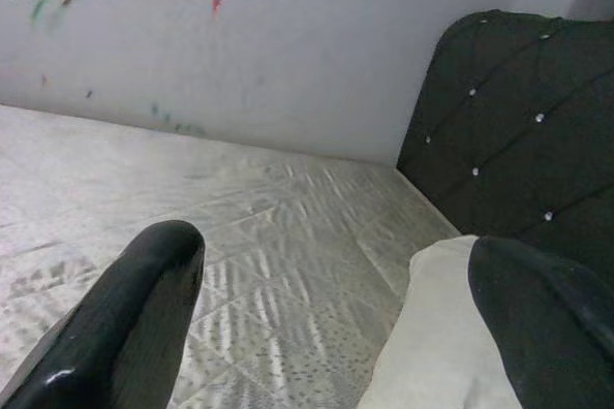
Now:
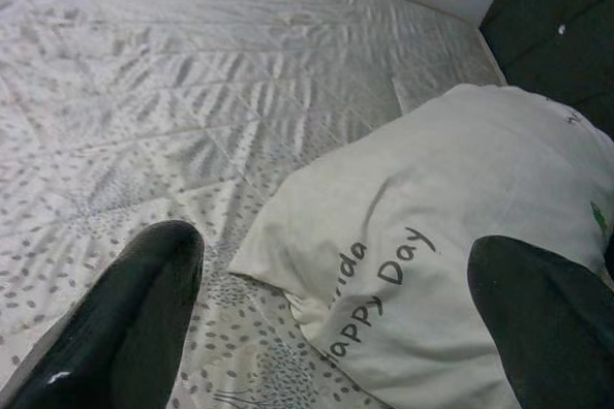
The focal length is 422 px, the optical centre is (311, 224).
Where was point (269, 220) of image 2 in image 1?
out of view
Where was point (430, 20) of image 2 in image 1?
[358, 172]
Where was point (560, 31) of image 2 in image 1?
[475, 173]
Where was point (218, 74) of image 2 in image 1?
[219, 294]
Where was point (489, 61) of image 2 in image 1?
[419, 198]
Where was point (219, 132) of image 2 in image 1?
[249, 363]
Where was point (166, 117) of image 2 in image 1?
[194, 364]
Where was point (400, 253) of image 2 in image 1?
out of view
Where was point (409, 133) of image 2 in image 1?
[444, 333]
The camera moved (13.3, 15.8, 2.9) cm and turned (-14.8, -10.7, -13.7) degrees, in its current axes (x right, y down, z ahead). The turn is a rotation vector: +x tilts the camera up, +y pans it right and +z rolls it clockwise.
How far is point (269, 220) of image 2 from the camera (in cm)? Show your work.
In image 1: out of view, so can't triangulate
Estimated depth ≈ 45.1 cm
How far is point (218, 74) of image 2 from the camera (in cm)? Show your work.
In image 1: (219, 294)
Lens distortion: small
Corrected for the turn = (219, 294) rotated by (14.8, 10.7, 13.7) degrees = (298, 171)
Shift in y = 171 - 74 = 97 px
Pixels from centre = 171 - 224 = -53 px
Depth = (focal length · move down - pixels from centre · move ahead) / shift = (422 · 15.8 - (-53) · 2.9) / 97 = (6667.6 - (-153.7)) / 97 = 6821.3 / 97 = 70.3 cm
